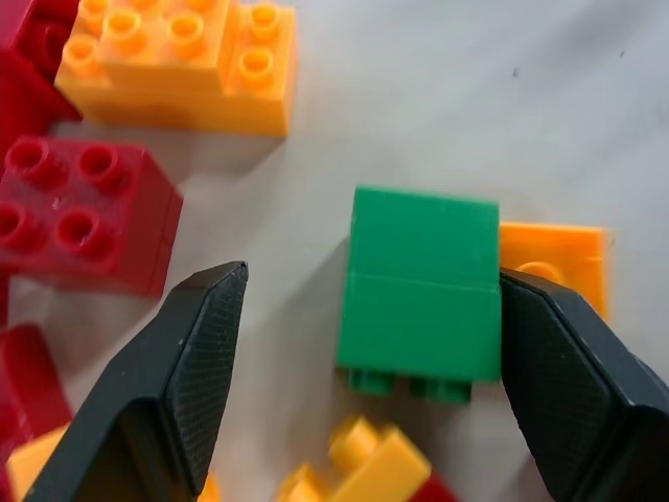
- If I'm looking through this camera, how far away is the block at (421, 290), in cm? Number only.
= 8.6
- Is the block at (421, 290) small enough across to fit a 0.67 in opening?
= no
